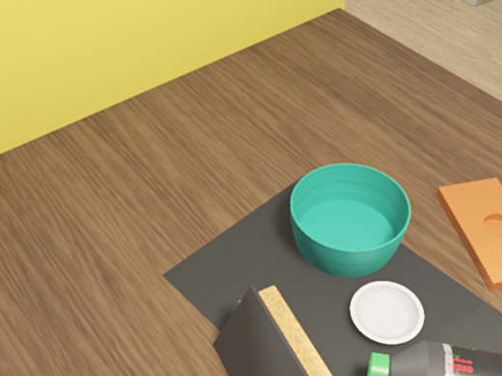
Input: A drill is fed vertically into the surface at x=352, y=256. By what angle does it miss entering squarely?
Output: 89 deg.
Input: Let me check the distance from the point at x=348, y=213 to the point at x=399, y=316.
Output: 13.5 cm.
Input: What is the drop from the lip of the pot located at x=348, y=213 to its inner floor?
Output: 4.8 cm.
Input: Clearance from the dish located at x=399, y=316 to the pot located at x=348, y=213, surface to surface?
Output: 1.4 cm.
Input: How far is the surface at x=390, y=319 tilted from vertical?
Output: 90 deg.
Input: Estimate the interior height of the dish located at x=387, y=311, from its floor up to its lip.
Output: 0.9 cm.
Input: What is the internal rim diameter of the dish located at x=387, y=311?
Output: 5.9 cm.
